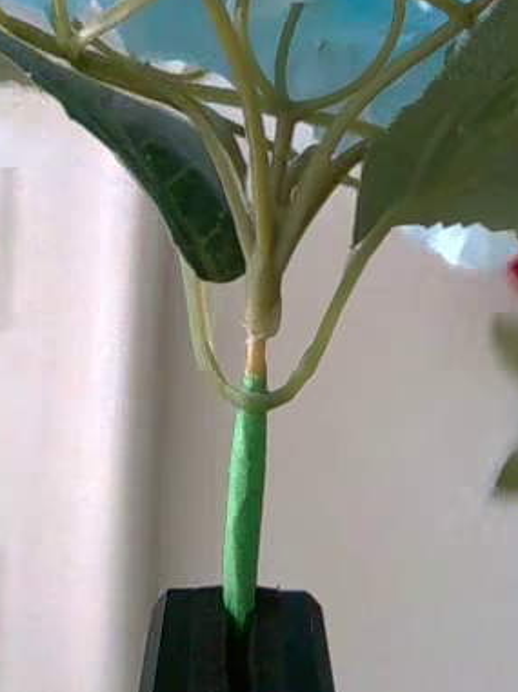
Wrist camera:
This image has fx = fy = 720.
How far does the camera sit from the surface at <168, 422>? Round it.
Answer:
Approximately 13 inches
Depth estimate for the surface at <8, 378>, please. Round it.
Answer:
Approximately 13 inches
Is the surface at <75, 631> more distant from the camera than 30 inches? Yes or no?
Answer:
No
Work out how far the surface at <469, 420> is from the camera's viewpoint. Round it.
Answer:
Approximately 13 inches
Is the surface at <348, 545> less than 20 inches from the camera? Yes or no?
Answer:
Yes
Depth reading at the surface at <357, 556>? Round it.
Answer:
Approximately 13 inches
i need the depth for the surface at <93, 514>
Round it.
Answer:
Approximately 13 inches
